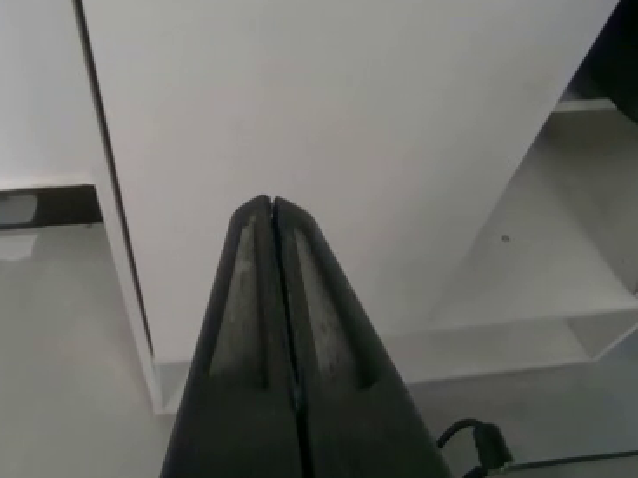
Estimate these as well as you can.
Operator: Tell which is farther away: the point at (586, 25) or the point at (183, 346).
Robot: point at (183, 346)
Operator: Answer this for the image: the point at (381, 292) closer to the camera than the point at (270, 172)? Yes or no?
Robot: No.
Operator: Could you estimate how far the point at (412, 28) is from the camera? Give it in cm. Just the number.
Robot: 26.2
Operator: quick q: the point at (119, 437) farther from cam than the point at (112, 42)? Yes or no?
Robot: Yes.
Operator: So how far is the point at (183, 346) from the point at (412, 28)? Give it in cm. Just the number.
Robot: 28.7
